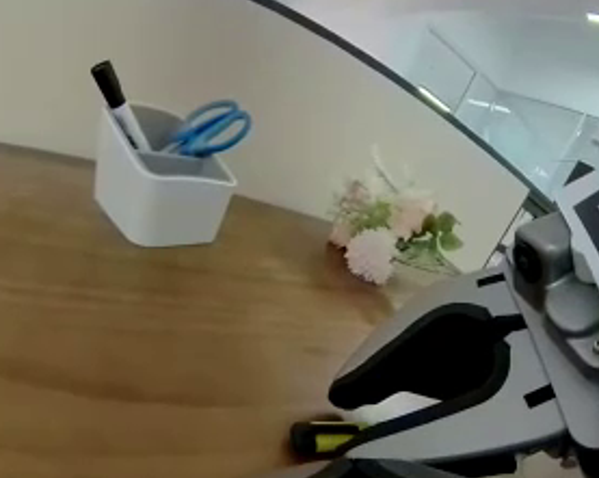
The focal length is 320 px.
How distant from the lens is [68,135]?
382mm

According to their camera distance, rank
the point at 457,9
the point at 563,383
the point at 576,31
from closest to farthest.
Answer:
the point at 563,383 < the point at 457,9 < the point at 576,31

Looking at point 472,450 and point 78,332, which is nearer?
point 472,450

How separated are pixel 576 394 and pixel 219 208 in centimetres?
28.4

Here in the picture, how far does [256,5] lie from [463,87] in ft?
12.642

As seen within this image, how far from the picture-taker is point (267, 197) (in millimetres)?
510

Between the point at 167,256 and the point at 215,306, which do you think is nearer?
the point at 215,306

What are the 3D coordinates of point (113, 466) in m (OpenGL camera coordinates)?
(-0.075, -0.082, -0.101)

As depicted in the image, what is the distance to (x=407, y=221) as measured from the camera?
371 mm

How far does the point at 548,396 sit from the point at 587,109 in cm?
385.9

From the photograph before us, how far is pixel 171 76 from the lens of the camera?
1.332 feet

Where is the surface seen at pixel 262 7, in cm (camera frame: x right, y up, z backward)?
(-5.6, 31.0, -40.9)

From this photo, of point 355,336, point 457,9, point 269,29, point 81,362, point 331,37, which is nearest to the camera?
point 81,362

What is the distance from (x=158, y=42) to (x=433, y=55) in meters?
3.625

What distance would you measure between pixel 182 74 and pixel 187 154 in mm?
169

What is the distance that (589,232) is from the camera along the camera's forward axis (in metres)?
0.092

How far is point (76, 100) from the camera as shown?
1.223 feet

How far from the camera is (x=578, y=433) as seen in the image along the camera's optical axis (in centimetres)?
6.9

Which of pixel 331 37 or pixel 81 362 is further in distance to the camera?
pixel 331 37

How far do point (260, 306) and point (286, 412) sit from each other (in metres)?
0.096

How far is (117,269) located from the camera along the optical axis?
21.9 cm

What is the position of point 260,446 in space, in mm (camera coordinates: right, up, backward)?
(-21, -94, -131)

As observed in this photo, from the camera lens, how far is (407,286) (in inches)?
16.11
